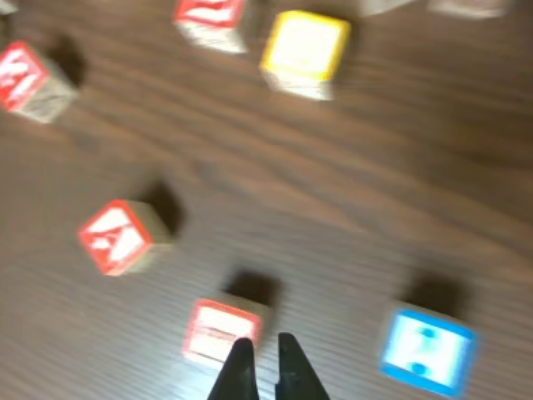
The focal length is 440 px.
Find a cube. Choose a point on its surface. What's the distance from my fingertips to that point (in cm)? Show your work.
Where the fingertips would meet: at (252, 375), depth ~ 9.5 cm
Cube: at (309, 34), depth ~ 20.6 cm
Ahead = object depth - fingertip depth = 20.6 - 9.5 = 11.1 cm
Right of the fingertips ~ 2.7 cm
Down from the fingertips ~ -11.9 cm
Total distance = sqrt(ahead**2 + right**2 + down**2) = sqrt(11.1**2 + 2.7**2 + (-11.9)**2) = 16.5 cm
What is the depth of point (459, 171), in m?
0.217
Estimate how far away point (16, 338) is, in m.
0.267
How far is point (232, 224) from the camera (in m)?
0.241
